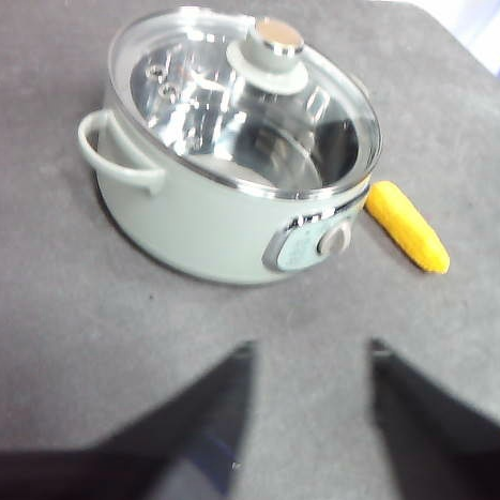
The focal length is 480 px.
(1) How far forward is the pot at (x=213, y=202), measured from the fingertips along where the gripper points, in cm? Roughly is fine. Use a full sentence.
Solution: Along the gripper's pointing direction, the pot lies ahead of the fingertips by 24 centimetres.
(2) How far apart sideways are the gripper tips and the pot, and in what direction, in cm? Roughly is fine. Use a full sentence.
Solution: Centering the tool tip on the pot calls for a sideways translation of 7 centimetres to the left.
